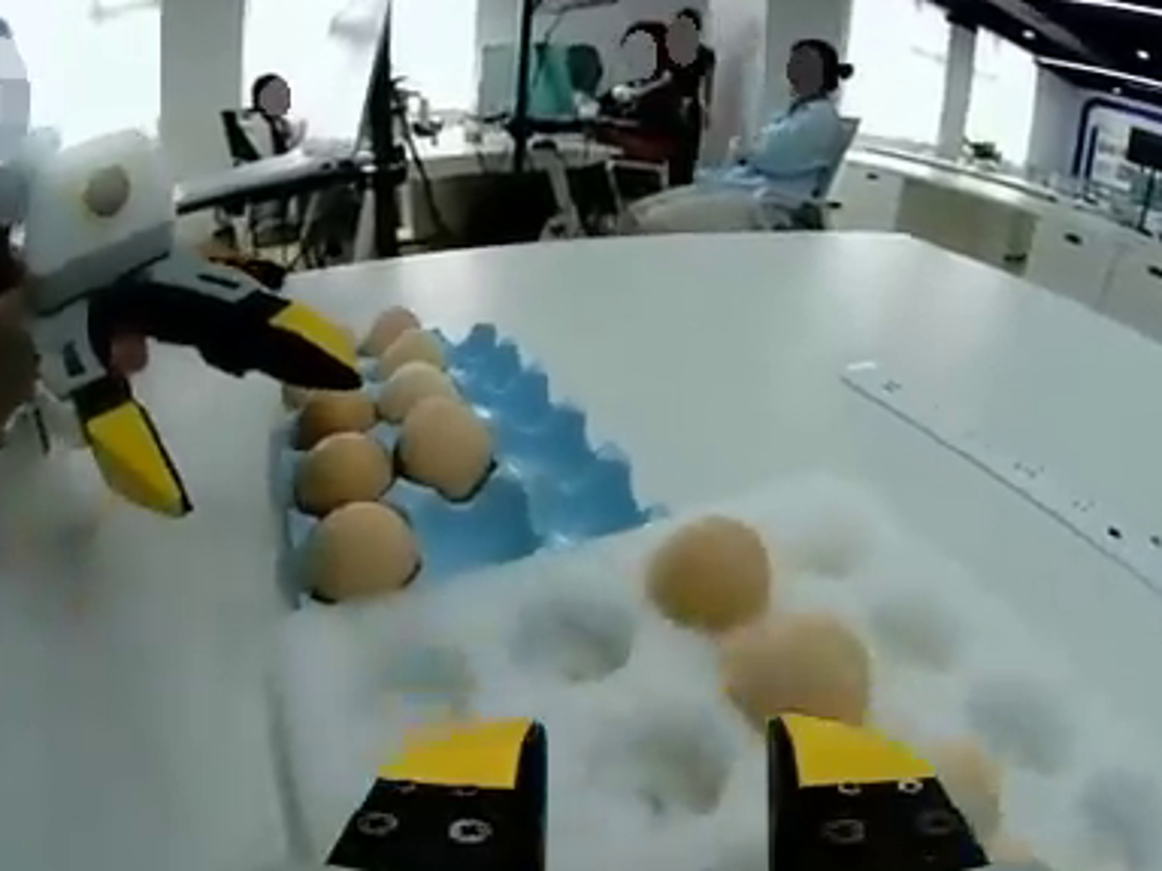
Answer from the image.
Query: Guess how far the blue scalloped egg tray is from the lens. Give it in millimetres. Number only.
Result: 269
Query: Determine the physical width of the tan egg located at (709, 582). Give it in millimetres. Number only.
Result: 41
